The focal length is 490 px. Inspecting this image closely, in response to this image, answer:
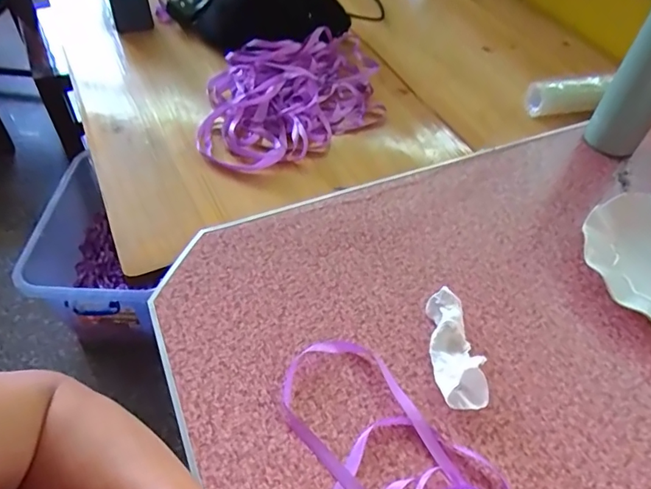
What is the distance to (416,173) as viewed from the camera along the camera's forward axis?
22.24 inches

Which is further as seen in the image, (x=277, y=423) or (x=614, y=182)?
(x=614, y=182)

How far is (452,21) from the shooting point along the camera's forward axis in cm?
81.4

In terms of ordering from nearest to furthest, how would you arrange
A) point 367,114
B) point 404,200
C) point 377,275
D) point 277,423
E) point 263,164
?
1. point 277,423
2. point 377,275
3. point 404,200
4. point 263,164
5. point 367,114

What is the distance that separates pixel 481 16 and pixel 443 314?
638 millimetres

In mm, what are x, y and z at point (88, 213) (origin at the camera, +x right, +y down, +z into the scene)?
(-608, -79, 1246)

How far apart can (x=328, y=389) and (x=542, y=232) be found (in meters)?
0.294

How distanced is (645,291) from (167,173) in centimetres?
54.7

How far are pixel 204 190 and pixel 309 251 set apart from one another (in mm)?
208

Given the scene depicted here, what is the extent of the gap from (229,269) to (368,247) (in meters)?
0.142

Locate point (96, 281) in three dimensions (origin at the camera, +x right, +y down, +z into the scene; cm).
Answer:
(-55.6, 8.9, 117.8)

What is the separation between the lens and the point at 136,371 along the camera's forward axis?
1.177 meters

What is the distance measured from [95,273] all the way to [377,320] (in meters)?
0.947

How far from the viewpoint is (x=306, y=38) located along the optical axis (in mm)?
679

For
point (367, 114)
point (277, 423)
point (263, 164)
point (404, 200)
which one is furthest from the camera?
point (367, 114)

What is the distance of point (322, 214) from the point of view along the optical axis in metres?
0.522

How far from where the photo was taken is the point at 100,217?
127.1 centimetres

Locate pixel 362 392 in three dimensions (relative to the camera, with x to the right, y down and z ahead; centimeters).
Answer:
(3.0, 12.4, 40.5)

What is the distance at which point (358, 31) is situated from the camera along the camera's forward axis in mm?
755

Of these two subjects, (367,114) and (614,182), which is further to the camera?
(367,114)

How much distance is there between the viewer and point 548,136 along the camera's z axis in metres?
0.632

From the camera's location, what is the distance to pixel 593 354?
43.7 centimetres
